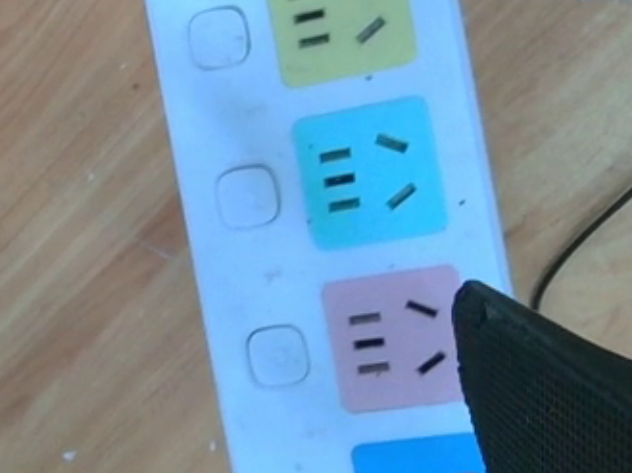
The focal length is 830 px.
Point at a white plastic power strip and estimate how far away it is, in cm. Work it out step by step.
Position in the image: (294, 437)
Edge pixels: (181, 188), (481, 133)
Span in pixels = sqrt((481 - 181)^2 + (188 - 133)^2) = 305 px
True span: about 7.6 cm
Distance = focal length * true span / span in pixels = 830 * 7.6 / 305 = 20.7 cm
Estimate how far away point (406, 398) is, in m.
0.207
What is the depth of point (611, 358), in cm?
10.4
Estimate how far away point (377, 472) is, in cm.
20.9
